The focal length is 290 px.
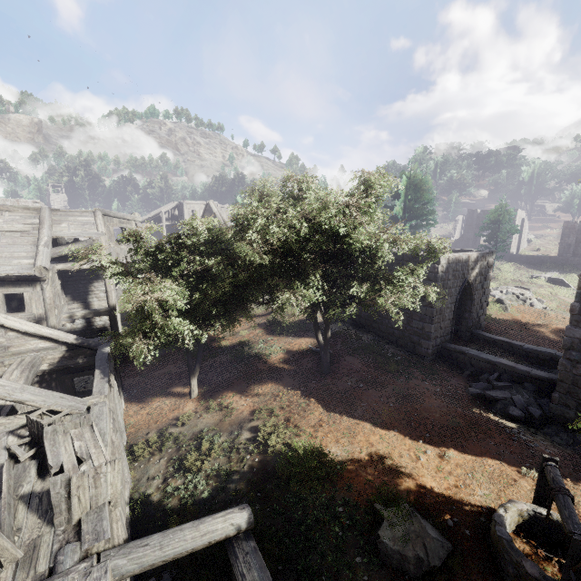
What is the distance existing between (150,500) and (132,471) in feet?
4.60

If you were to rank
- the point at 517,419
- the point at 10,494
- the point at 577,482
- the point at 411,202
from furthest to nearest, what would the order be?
the point at 411,202
the point at 517,419
the point at 577,482
the point at 10,494

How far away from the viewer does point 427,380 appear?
12.5 m

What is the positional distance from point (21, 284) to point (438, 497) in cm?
1791

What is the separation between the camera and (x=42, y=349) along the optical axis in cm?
1096

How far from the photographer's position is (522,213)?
41.7m

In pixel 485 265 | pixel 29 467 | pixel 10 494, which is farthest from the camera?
pixel 485 265

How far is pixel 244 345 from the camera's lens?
17.0 meters

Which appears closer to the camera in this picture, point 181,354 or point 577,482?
point 577,482

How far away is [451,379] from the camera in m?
13.1

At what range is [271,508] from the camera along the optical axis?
7531 millimetres

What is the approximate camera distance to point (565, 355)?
10.2 m

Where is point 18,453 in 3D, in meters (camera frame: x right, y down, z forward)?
(-5.80, 3.48, 6.20)

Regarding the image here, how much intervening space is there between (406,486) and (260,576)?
4684 mm

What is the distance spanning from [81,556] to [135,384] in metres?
11.9

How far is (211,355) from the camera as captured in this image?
1728cm

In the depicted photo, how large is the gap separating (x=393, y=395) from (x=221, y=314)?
24.6 feet

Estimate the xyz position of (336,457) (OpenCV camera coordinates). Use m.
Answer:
(1.37, 5.01, 8.69)

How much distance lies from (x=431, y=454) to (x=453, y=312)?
834 centimetres

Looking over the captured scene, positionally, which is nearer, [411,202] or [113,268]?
[113,268]

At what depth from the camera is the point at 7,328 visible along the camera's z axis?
408 inches

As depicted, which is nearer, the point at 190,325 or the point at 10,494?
the point at 10,494

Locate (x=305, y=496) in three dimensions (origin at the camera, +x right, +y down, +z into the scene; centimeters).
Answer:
(40, 552, 780)
